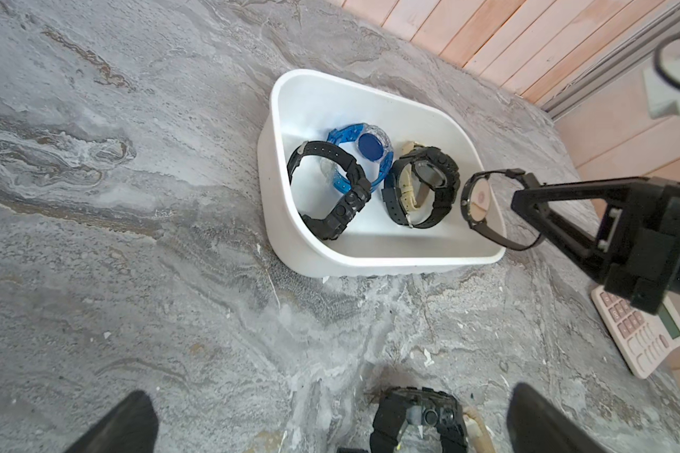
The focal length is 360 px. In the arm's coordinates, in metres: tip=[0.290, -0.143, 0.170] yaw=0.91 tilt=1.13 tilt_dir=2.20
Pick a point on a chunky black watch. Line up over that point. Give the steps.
Chunky black watch: pixel (420, 406)
Spot straight below the gripper: (196, 431)
Error right in the image ≈ 0.134 m
Error up in the image ≈ 0.014 m
Image right, in the arm's axes = (cos(yaw), sin(yaw)) = (cos(0.91), sin(0.91)) = (0.614, 0.790)
Image up, in the arm's axes = (-sin(yaw), cos(yaw)) = (-0.790, 0.614)
Move = error right × image right + error up × image up = 0.134 × (0.614, 0.790) + 0.014 × (-0.790, 0.614) = (0.071, 0.114) m
New position = tip + move = (0.290, -0.143) + (0.071, 0.114) = (0.361, -0.029) m
Distance to move = √(0.071² + 0.114²) = 0.134 m
Lined up before moving (within 0.02 m)? 0.134 ≥ 0.02, so no
